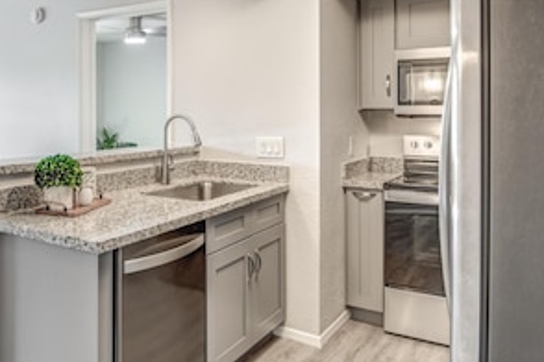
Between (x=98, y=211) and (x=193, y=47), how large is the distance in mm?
1568

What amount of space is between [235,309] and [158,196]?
26.9 inches

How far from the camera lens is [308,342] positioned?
11.0 feet

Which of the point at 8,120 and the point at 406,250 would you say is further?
the point at 8,120

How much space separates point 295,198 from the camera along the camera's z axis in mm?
3308

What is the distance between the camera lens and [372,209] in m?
3.59

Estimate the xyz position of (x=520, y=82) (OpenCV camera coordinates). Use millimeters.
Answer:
(470, -204, 1163)

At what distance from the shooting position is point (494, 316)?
1.24 meters

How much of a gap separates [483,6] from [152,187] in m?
2.21

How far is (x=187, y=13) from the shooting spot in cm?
343

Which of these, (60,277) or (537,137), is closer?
(537,137)

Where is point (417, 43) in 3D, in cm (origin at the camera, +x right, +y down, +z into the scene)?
(90, -90, 362)

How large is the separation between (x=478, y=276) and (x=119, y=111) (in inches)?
279

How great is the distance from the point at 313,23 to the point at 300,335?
1.83 meters

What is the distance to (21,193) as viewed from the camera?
2.21m

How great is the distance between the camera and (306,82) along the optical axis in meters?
3.17

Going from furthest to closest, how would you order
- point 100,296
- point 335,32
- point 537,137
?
point 335,32 > point 100,296 > point 537,137

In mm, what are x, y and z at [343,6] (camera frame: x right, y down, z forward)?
(438, -1128, 3464)

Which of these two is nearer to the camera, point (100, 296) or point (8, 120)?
point (100, 296)

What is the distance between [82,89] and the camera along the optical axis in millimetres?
3946

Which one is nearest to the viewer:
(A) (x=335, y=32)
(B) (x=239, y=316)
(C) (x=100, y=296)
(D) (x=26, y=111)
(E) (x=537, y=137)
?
(E) (x=537, y=137)

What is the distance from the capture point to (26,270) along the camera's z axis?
2.02m

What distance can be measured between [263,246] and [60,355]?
4.39ft
